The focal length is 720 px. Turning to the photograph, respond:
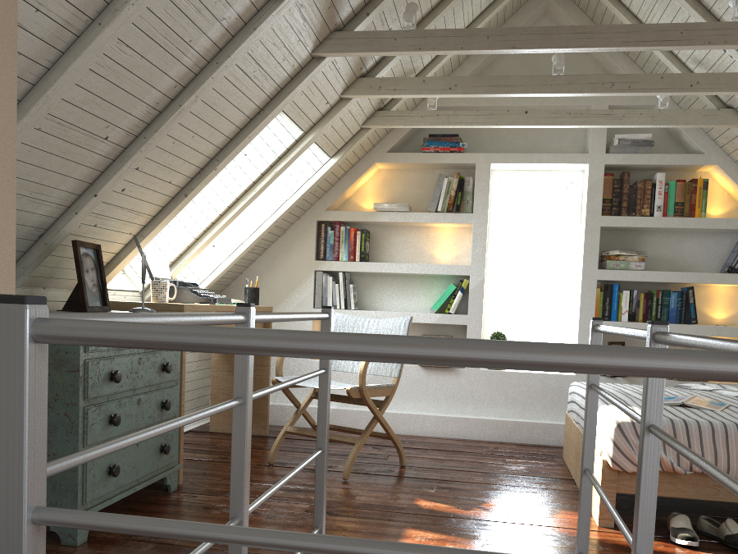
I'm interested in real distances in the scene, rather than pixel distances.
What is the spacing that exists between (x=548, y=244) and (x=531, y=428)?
1275 mm

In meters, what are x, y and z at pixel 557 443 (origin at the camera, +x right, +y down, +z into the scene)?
(1.19, 1.05, 4.50)

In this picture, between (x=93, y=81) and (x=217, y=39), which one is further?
(x=217, y=39)

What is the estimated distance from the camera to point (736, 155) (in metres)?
4.40

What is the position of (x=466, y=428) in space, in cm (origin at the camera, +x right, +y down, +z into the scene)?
(63, 97, 459)

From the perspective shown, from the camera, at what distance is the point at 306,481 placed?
3.29 metres

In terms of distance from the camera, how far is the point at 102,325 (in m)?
0.62

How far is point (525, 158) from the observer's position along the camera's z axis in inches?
185

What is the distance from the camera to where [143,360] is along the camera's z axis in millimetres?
2710

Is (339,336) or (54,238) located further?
(54,238)

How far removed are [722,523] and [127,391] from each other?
7.46 feet

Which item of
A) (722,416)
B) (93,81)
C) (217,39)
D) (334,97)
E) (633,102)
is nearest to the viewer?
(93,81)

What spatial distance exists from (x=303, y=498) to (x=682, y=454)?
2151 mm

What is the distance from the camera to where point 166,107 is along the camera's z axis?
104 inches

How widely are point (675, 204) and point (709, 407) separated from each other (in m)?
1.91

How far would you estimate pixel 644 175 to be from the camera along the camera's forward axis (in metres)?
4.76

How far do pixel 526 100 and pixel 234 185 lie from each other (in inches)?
79.3

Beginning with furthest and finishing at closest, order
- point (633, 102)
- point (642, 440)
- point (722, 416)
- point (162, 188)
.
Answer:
point (633, 102), point (162, 188), point (722, 416), point (642, 440)

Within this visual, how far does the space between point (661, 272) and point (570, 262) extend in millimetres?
570

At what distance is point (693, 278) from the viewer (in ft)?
14.7

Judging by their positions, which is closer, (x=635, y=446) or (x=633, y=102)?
(x=635, y=446)

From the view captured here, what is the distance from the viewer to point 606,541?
8.52ft

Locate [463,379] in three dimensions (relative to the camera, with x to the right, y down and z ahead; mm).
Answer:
(620, 672, 4685)
